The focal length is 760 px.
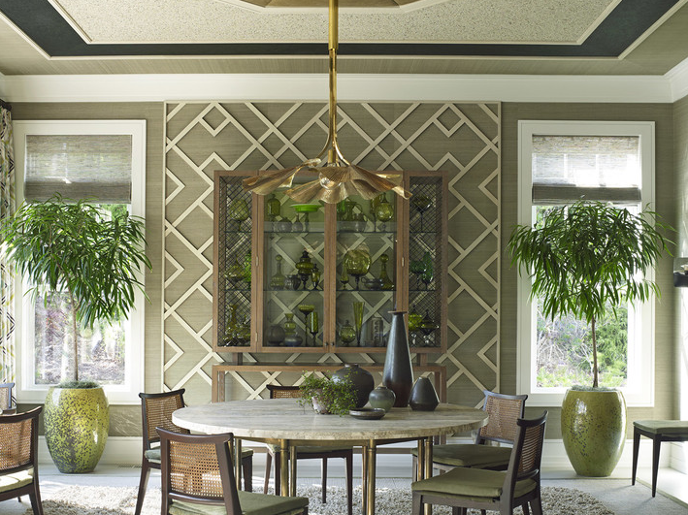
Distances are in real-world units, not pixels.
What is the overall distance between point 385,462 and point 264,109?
293cm

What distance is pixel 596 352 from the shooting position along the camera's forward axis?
576cm

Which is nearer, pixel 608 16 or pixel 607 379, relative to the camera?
pixel 608 16

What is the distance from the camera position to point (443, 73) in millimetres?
6027

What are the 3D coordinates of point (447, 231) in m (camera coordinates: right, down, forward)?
(0.79, -0.20, 5.85)

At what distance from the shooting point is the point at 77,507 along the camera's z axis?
4.42 metres

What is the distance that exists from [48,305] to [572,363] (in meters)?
4.24

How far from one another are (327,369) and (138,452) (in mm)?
1688

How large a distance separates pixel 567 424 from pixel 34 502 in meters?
3.74

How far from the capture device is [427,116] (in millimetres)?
6112

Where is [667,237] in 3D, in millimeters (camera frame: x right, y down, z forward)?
(2548, -158, 6075)

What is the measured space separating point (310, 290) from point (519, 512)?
217cm

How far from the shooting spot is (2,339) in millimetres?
5695

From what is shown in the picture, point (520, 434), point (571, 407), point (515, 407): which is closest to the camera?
point (520, 434)

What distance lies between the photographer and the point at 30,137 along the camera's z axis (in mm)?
6167

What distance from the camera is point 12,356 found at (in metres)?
5.77

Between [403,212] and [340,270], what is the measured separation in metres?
0.63

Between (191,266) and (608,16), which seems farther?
(191,266)

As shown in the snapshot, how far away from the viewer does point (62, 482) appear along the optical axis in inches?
202

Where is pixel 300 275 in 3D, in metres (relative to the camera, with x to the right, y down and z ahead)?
(-0.33, 0.14, 5.67)

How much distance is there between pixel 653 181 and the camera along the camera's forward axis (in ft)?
20.0

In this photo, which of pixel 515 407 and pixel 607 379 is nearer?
pixel 515 407

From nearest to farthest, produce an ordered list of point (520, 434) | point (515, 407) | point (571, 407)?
1. point (520, 434)
2. point (515, 407)
3. point (571, 407)
